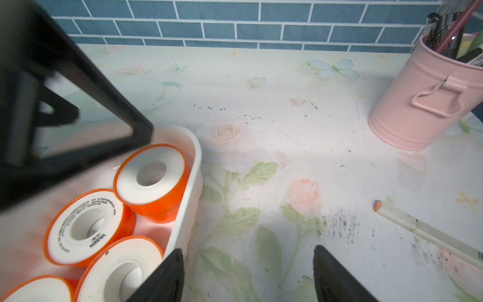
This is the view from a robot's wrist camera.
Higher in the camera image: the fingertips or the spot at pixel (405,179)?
the spot at pixel (405,179)
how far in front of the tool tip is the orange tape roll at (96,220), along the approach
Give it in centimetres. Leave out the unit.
7.6
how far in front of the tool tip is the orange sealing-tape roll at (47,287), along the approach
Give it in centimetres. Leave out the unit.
1.8
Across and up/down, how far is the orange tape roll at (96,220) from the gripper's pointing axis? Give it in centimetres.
left 16.6 and down 5.6
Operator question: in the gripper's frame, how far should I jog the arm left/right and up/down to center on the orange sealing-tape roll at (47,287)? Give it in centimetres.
left 16.7 and down 6.8
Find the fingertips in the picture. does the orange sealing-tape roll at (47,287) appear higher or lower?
lower
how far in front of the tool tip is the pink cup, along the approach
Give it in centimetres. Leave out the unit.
14.7
